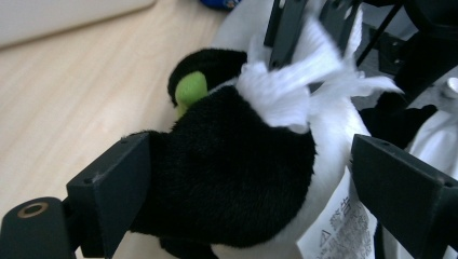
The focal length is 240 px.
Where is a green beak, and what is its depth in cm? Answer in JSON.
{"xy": [191, 89], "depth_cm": 11.3}
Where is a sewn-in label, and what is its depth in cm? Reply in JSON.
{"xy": [336, 231], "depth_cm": 9.8}
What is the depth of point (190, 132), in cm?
10.4
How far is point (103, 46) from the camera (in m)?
0.272
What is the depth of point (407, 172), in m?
0.070
